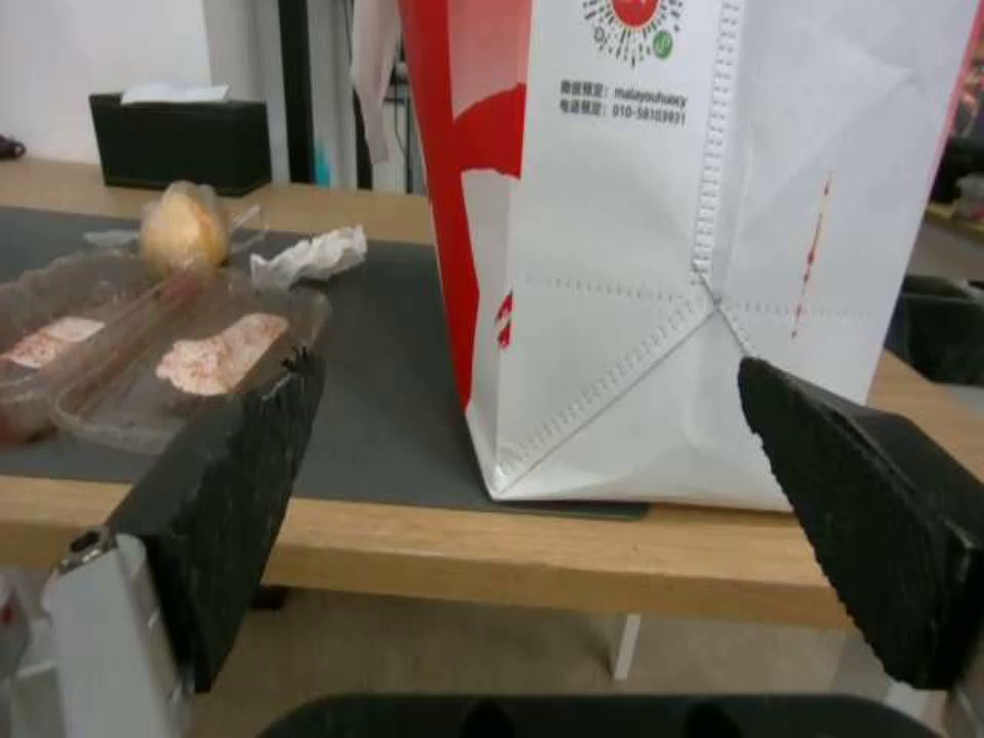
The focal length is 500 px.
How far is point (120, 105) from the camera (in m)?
0.723
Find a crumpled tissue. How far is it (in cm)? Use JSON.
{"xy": [309, 255], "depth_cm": 49.3}
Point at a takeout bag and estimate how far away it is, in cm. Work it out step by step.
Location: (696, 255)
Opposite edges: (438, 256), (908, 256)
Size in the image = 908 - 438 = 470 px
True size ≈ 24.1 cm
Distance from the camera = focal length * true size / size in the image = 500 * 24.1 / 470 = 25.6 cm
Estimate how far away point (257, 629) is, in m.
1.094
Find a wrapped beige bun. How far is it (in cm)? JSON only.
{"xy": [182, 231], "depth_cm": 47.8}
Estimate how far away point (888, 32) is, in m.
0.210
